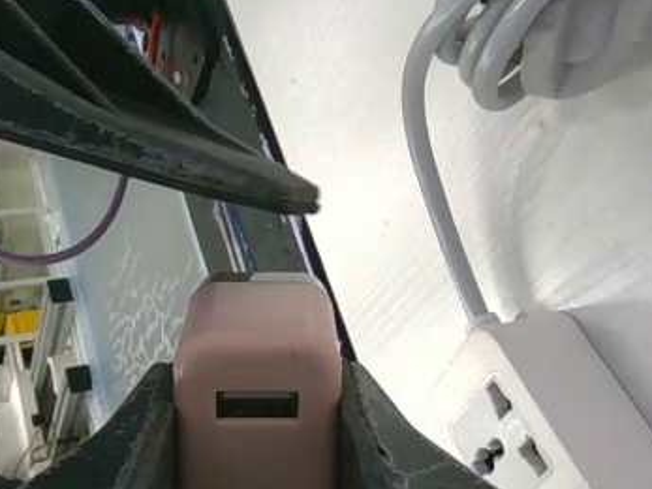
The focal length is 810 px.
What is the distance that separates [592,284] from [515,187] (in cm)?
4.3

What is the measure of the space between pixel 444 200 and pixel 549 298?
0.047 metres

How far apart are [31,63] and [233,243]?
31.1cm

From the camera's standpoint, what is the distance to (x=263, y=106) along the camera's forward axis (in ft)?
1.420

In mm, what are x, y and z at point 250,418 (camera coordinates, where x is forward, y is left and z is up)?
(121, 11, -26)

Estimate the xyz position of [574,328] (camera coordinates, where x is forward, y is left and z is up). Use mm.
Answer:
(248, -74, -25)

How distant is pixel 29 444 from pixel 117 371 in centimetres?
38.7

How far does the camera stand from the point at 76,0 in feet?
0.578

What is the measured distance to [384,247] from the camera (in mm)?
339

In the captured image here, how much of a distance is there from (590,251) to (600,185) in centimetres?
1.9

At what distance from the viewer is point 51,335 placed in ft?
3.076

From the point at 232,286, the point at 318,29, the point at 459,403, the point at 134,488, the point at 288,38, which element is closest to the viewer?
the point at 134,488

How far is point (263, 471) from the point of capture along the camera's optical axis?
0.123 m

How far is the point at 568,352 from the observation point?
24.0 cm

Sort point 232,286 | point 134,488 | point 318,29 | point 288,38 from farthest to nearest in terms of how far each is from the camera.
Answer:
1. point 288,38
2. point 318,29
3. point 232,286
4. point 134,488

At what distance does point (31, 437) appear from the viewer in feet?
3.417

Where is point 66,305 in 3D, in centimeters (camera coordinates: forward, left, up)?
(89.0, 29.1, -6.8)

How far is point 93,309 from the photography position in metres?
0.798

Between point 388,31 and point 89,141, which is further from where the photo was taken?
point 388,31

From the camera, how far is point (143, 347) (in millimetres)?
658

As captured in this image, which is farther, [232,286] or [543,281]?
[543,281]

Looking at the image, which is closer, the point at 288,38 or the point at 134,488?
the point at 134,488

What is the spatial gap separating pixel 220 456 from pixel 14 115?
0.064 m
